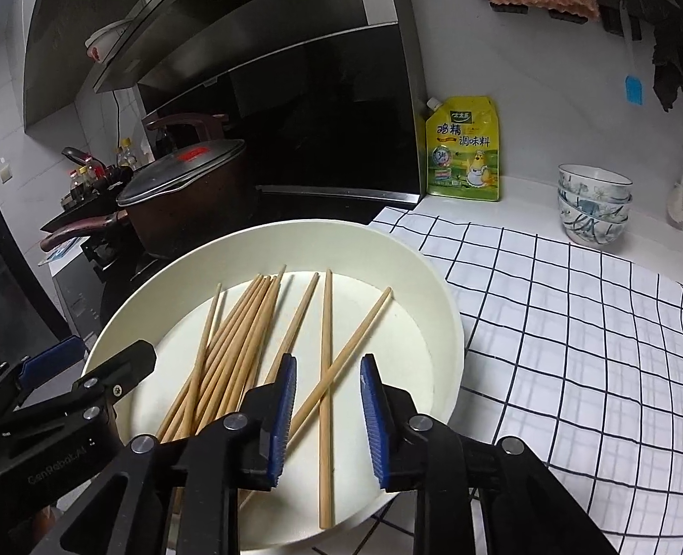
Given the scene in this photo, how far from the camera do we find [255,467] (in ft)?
0.20

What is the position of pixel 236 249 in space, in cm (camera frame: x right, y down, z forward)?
(-11.1, -3.1, 31.0)

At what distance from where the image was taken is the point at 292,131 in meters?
0.54

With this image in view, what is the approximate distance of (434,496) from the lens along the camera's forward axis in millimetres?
52

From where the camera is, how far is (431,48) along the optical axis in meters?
0.38

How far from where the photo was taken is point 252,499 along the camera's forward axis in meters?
0.15

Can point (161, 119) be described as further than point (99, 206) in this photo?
No

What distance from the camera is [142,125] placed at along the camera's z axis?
31.04 inches

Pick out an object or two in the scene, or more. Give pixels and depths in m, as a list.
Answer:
- checked cloth (571, 328): 0.231 m
- bowl (443, 303): 0.188 m

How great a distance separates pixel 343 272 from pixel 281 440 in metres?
0.23

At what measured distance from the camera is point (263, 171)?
0.64 m

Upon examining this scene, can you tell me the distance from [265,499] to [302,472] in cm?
3.0

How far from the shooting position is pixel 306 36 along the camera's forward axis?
0.39 meters

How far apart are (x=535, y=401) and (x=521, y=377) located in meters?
0.03

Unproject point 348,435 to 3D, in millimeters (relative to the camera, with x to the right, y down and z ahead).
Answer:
(5, 101, 177)

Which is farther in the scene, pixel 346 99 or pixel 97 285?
pixel 97 285

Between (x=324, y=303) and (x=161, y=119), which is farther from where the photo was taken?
(x=161, y=119)
